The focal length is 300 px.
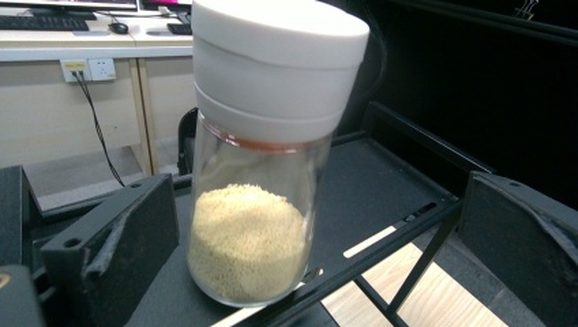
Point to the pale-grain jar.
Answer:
(255, 177)

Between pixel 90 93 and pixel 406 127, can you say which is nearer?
pixel 406 127

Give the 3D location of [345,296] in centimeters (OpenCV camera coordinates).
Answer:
(9.5, 22.2, 49.5)

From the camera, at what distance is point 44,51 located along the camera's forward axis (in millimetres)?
1267

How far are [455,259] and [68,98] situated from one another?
1.977 meters

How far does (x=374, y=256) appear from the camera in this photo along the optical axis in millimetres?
179

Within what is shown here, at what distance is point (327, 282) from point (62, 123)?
5.662ft

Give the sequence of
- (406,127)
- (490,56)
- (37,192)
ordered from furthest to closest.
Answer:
(37,192) > (490,56) > (406,127)

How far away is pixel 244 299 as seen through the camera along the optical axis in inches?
5.48

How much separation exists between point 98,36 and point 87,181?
0.787m

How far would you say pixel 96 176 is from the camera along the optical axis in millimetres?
1703

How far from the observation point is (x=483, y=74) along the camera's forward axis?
1.114m

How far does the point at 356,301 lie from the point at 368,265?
359 mm

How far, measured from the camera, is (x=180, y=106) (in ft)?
5.753

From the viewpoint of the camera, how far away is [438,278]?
0.549m

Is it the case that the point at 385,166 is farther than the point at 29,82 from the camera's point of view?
No

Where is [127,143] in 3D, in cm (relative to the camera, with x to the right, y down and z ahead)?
(-91.5, -11.6, 167.0)

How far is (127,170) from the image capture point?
177.5 cm
